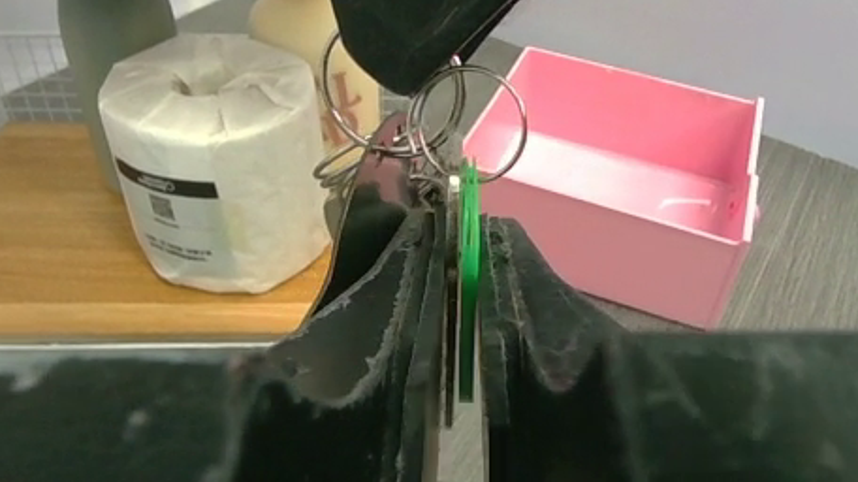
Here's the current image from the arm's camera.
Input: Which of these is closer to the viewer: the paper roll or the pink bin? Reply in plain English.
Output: Between the paper roll and the pink bin, the lens is nearest to the paper roll.
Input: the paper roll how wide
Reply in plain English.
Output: Edge to edge, the paper roll spans 10.1 cm.
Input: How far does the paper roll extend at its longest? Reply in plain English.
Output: Judging from the image, the paper roll is about 14.1 cm long.
